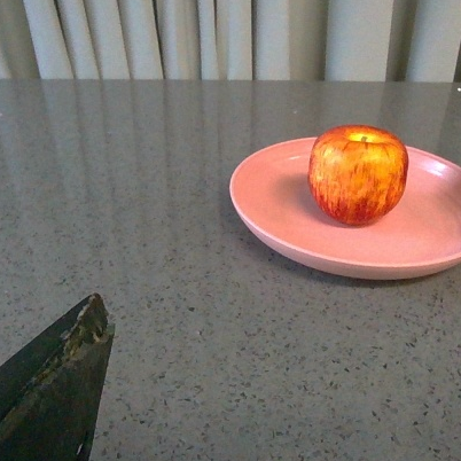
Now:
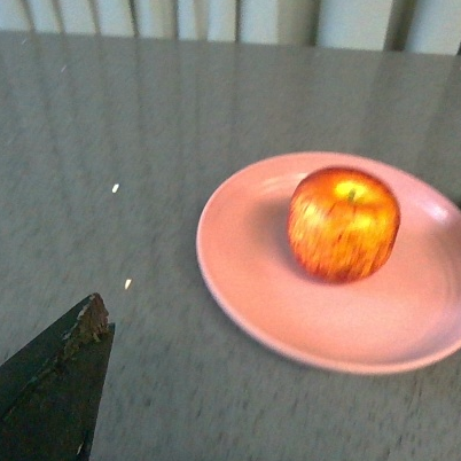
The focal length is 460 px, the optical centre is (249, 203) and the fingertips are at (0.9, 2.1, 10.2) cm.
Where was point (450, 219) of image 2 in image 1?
[456, 176]
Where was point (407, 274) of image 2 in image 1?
[421, 220]
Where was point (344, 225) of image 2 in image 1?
[358, 157]
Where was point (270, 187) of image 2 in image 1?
[291, 163]
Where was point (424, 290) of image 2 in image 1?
[438, 230]
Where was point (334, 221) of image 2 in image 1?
[349, 155]
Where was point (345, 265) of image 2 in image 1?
[363, 196]
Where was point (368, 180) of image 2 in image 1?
[377, 131]
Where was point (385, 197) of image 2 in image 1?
[393, 141]
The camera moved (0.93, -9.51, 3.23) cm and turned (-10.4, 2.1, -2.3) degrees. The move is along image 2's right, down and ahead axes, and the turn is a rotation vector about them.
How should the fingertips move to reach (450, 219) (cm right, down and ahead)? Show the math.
In image 1: (456, 176)
Lens distortion: small
Corrected for the turn = (456, 176) rotated by (10.4, -2.1, 2.3) degrees = (444, 100)
Shift in y = 100 − 219 = -119 px
Pixels from centre = 100 − 203 = -103 px
Depth = (focal length × move down − pixels from centre × move ahead) / shift = (460 × (-9.51) − (-103) × 3.23) / (-119) = (-4374.6 − (-332.69)) / (-119) = -4041.91 / (-119) = 34.0 cm
Right of the camera = (x − centre x) × depth / focal length = (450 − 249) × 34.0 / 460 = 14.9 cm
Down from the camera = (y − centre y) × depth / focal length = (219 − 203) × 34.0 / 460 = 1.2 cm
Offset = (right, down, depth) − fingertips = (14.9, 1.2, 34.0) − (0.9, 2.1, 10.2) = (14.0, -0.9, 23.8) cm
Would the fingertips close on that exact spot? no
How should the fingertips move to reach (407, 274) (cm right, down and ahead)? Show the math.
In image 1: (421, 220)
Lens distortion: small
Corrected for the turn = (421, 220) rotated by (10.4, -2.1, 2.3) degrees = (404, 143)
Shift in y = 143 − 274 = -131 px
Pixels from centre = 143 − 203 = -60 px
Depth = (focal length × move down − pixels from centre × move ahead) / shift = (460 × (-9.51) − (-60) × 3.23) / (-131) = (-4374.6 − (-193.8)) / (-131) = -4180.8 / (-131) = 31.9 cm
Right of the camera = (x − centre x) × depth / focal length = (407 − 249) × 31.9 / 460 = 11.0 cm
Down from the camera = (y − centre y) × depth / focal length = (274 − 203) × 31.9 / 460 = 4.9 cm
Offset = (right, down, depth) − fingertips = (11.0, 4.9, 31.9) − (0.9, 2.1, 10.2) = (10.1, 2.8, 21.7) cm
Would the fingertips close on that exact spot? no
